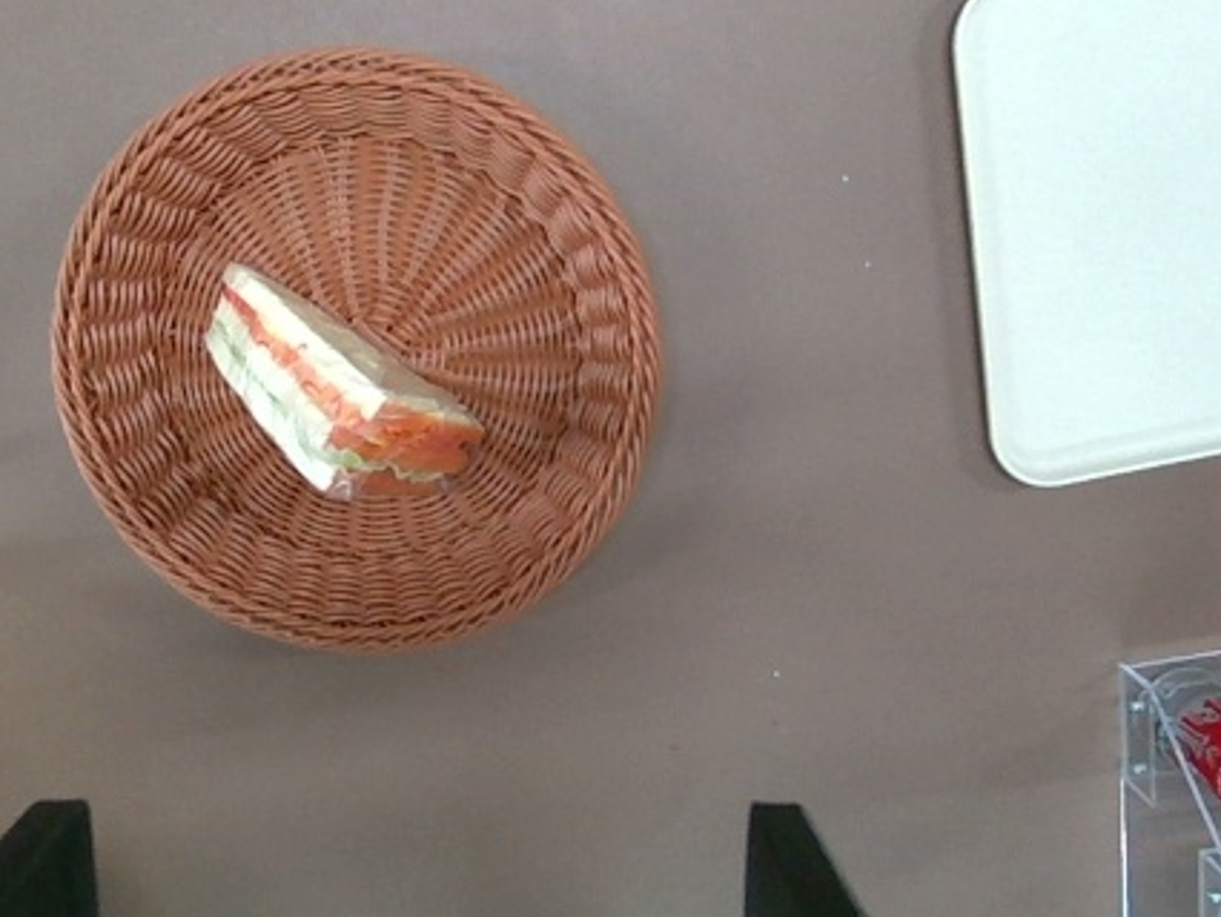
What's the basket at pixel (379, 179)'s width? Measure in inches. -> The basket at pixel (379, 179): about 11.4 in.
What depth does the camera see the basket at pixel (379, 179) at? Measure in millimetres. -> The depth is 557 mm.
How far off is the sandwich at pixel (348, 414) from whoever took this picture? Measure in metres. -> The sandwich at pixel (348, 414) sits about 0.474 m away.
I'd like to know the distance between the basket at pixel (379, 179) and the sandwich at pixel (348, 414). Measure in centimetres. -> Best guess: 14.8 cm.
